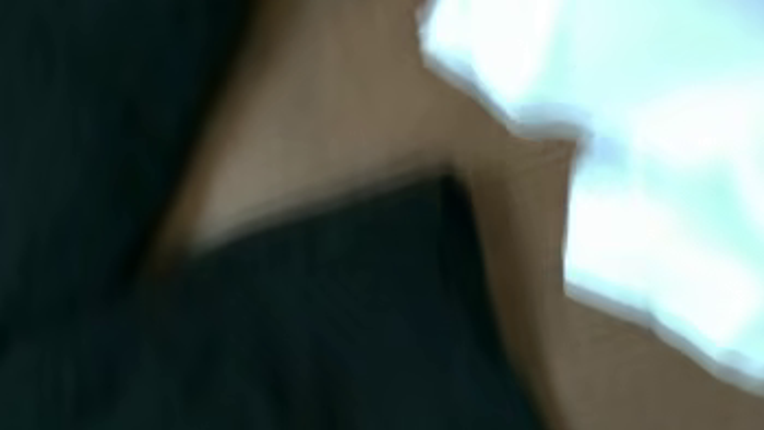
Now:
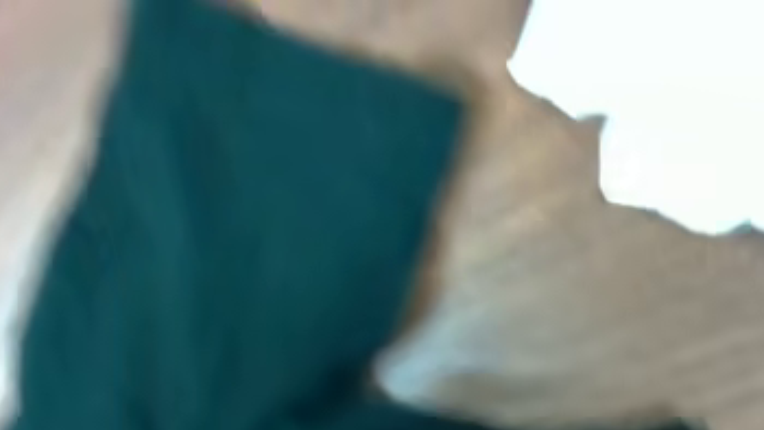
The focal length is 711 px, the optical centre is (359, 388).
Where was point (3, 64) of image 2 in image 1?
out of view
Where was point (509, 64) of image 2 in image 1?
[421, 32]
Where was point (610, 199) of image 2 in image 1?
[575, 298]
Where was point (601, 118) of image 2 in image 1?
[572, 148]
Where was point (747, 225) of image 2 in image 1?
out of view
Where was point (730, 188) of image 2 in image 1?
out of view
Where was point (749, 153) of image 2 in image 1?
out of view
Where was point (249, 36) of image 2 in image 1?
out of view
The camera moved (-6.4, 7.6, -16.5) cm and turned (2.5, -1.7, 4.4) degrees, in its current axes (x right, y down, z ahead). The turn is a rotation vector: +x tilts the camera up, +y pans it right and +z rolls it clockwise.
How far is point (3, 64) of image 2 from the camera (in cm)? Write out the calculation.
In image 1: out of view, so can't triangulate
Depth ≈ 56.9 cm
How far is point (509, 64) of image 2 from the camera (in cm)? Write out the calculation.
In image 1: (421, 32)
Lens distortion: small
Without the rotation = (421, 32) rotated by (-2.5, 1.7, -4.4) degrees = (415, 65)
Shift in x = 415 - 509 = -94 px
Pixels from centre = 415 - 359 = 56 px
Depth = (focal length × move right - pixels from centre × move ahead) / shift = (711 × (-6.4) - 56 × (-16.5)) / (-94) = (-4550.4 - (-924)) / (-94) = -3626.4 / (-94) = 38.6 cm
